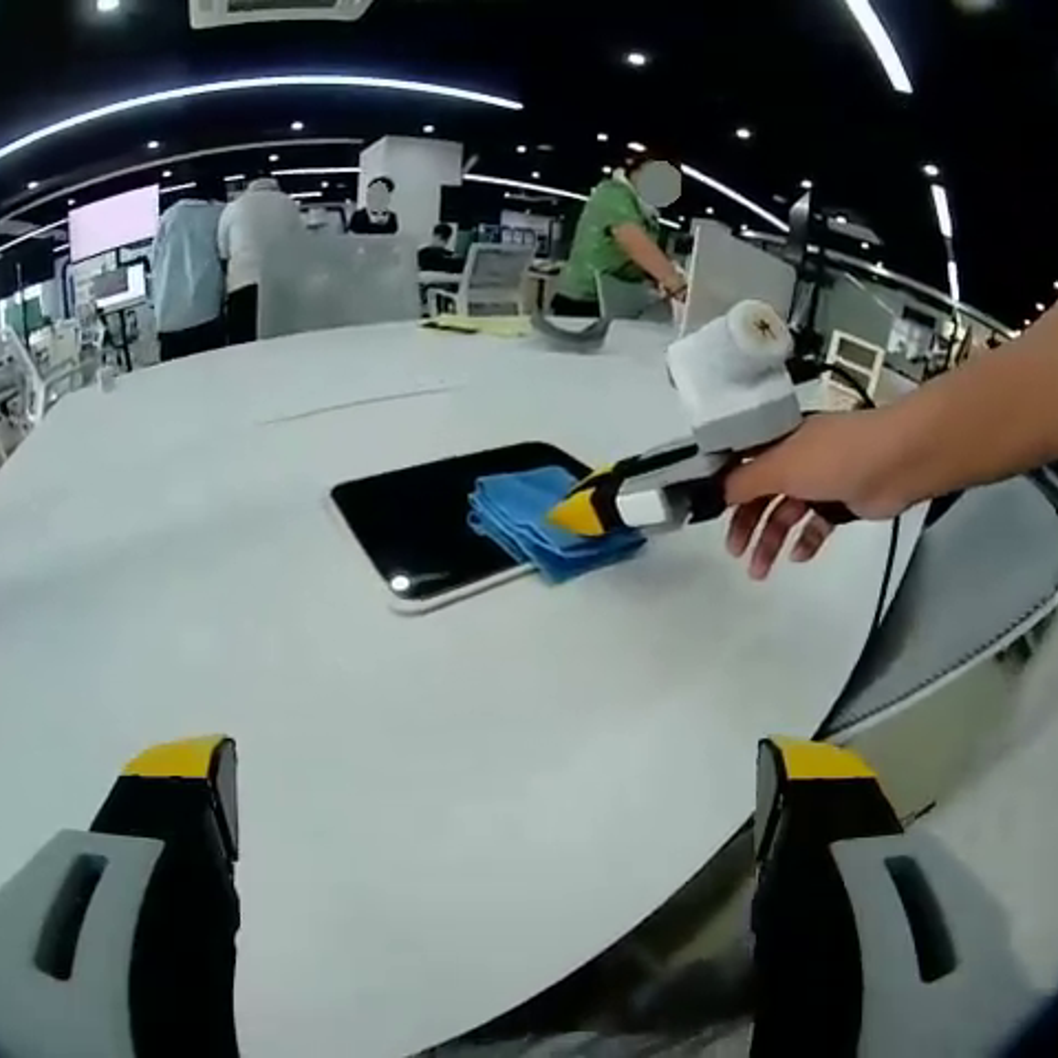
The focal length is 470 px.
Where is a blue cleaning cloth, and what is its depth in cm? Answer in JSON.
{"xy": [512, 505], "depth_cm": 34.3}
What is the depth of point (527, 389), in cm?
66.4
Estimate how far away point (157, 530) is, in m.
0.333
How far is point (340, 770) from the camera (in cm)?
19.0
